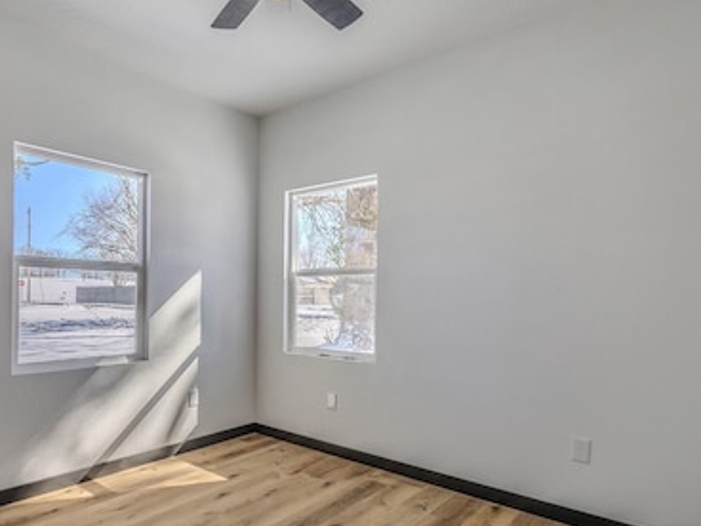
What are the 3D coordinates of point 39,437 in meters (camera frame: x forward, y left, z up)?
(2.63, 1.84, -1.03)

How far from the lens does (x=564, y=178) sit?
2837 millimetres

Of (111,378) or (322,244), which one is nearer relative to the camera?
(111,378)

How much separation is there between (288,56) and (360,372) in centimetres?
216

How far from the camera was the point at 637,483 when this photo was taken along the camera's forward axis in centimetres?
254

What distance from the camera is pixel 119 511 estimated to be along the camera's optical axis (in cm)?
249

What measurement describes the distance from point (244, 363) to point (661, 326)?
9.26 feet

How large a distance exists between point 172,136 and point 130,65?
52cm

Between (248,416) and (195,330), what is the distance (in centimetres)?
94

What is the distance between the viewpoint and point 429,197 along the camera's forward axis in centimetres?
330

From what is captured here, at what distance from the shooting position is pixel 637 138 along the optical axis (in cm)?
266

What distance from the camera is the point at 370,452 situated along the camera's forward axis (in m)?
3.43

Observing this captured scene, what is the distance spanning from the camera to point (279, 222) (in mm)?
4052

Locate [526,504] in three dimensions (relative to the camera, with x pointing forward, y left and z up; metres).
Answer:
(2.82, -0.95, -1.35)

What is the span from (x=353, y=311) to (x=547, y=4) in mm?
2135

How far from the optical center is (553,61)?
292 centimetres

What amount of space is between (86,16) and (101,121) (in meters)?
0.63

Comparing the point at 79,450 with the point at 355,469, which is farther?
the point at 355,469

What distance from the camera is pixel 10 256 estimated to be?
8.39ft

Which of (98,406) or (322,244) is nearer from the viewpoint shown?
(98,406)

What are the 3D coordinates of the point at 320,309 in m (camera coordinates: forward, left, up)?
(3.87, 0.26, -0.38)
